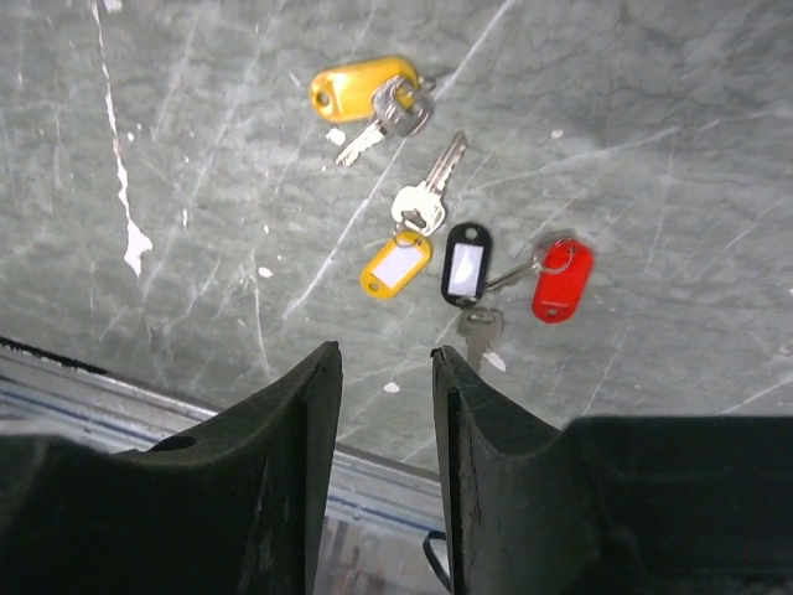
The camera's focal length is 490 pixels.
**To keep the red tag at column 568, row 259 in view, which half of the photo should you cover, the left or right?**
Left

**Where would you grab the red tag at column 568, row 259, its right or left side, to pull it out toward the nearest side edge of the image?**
Right

